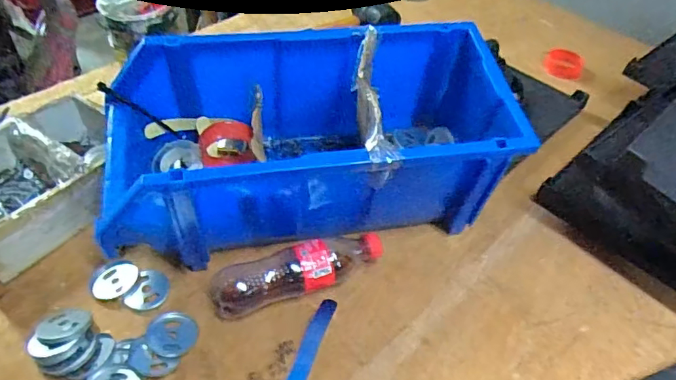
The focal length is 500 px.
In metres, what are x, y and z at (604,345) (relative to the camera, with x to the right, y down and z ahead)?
(0.294, 0.172, 0.554)

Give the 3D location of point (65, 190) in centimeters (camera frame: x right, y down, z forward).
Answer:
(-32.2, 0.0, 59.4)

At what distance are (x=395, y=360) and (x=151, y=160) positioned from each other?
36.7cm

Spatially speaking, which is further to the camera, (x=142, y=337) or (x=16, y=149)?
(x=16, y=149)

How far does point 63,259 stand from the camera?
1.915 ft

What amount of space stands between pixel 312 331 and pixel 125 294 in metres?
0.212

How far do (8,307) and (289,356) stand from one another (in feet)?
1.010

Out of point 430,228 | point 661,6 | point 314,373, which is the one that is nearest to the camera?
point 314,373

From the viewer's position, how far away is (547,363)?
0.527 m

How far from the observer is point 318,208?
1.813 ft

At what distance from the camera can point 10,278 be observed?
0.556 m

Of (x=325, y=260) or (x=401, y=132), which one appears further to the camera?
(x=401, y=132)

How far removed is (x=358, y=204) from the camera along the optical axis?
22.35 inches

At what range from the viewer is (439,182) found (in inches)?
22.15

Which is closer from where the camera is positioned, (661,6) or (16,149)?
(16,149)

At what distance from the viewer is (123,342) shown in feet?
1.673

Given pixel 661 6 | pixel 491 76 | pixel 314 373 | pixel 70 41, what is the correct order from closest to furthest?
1. pixel 314 373
2. pixel 491 76
3. pixel 661 6
4. pixel 70 41

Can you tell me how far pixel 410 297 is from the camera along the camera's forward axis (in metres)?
0.574

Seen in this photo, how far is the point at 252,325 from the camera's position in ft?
1.753

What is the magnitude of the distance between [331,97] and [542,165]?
35.3 cm

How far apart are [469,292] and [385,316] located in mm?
104

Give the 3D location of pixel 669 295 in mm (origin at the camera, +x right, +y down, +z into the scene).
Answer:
(391, 125, 593)

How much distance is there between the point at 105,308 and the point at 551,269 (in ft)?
1.681
